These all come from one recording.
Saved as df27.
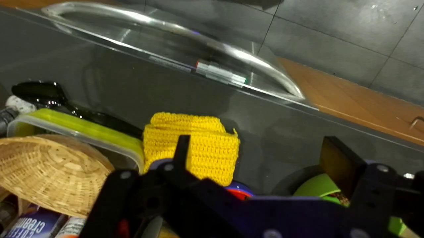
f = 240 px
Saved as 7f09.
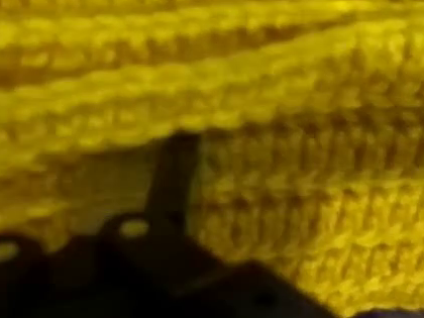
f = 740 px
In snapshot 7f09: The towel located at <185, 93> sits 13.9 centimeters from the camera.
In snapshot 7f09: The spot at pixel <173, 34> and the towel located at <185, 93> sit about 1.1 centimeters from each other.
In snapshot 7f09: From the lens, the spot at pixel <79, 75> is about 13.8 centimeters away.
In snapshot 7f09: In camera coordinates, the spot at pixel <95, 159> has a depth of 14.9 centimeters.
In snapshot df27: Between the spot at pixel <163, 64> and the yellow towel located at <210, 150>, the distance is 17.0 centimeters.
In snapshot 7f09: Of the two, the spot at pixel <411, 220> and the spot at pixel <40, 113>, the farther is the spot at pixel <411, 220>.
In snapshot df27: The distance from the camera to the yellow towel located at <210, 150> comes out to 42.8 centimeters.
